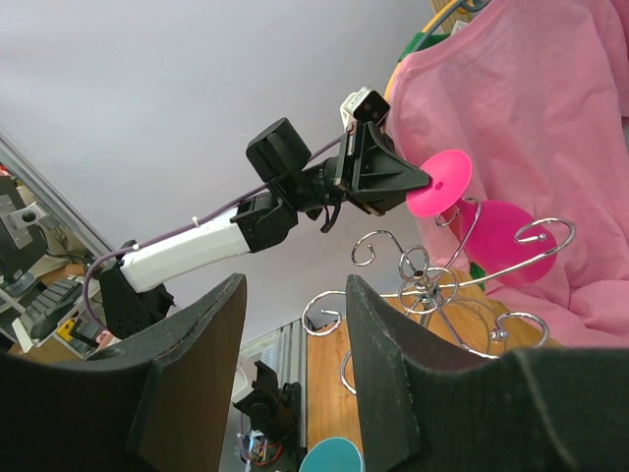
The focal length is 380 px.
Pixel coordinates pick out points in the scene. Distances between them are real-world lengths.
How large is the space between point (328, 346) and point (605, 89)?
26.59 inches

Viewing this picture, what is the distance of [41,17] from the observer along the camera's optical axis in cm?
67.4

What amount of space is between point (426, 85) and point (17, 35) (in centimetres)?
73.1

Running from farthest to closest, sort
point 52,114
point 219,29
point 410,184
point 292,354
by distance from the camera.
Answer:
1. point 292,354
2. point 52,114
3. point 219,29
4. point 410,184

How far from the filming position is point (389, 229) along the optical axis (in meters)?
0.882

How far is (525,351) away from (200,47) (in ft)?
2.578

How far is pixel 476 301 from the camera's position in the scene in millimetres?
708

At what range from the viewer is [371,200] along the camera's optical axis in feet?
1.411

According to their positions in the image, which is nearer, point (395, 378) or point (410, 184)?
point (395, 378)

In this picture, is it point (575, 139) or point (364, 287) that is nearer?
point (364, 287)

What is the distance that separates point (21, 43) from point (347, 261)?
2.550ft

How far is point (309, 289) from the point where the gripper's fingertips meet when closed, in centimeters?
81.8

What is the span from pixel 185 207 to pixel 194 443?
0.811 meters

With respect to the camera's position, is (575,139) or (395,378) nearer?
(395,378)

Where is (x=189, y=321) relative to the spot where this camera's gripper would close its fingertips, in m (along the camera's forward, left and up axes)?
(-0.053, 0.024, -0.002)

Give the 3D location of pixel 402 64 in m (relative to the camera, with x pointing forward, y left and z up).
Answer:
(0.485, -0.116, 0.215)

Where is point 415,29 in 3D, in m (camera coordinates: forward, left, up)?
(0.689, -0.188, 0.370)

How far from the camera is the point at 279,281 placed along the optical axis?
37.29 inches

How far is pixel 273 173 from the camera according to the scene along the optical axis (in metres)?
0.490

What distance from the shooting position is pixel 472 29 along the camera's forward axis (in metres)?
0.483

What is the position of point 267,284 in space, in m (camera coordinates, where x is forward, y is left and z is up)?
(0.950, 0.109, -0.127)

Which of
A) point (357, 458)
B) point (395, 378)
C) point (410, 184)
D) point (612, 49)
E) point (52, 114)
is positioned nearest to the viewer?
point (395, 378)

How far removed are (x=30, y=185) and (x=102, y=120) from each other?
0.222 meters

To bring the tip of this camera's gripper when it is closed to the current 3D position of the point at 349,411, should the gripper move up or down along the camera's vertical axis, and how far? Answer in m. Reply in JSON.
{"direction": "down", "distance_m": 0.303}

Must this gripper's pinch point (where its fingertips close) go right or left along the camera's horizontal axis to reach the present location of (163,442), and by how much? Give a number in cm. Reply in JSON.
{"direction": "left", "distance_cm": 2.0}

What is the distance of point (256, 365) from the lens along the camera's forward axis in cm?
69.1

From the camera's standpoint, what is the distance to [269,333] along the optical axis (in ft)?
3.342
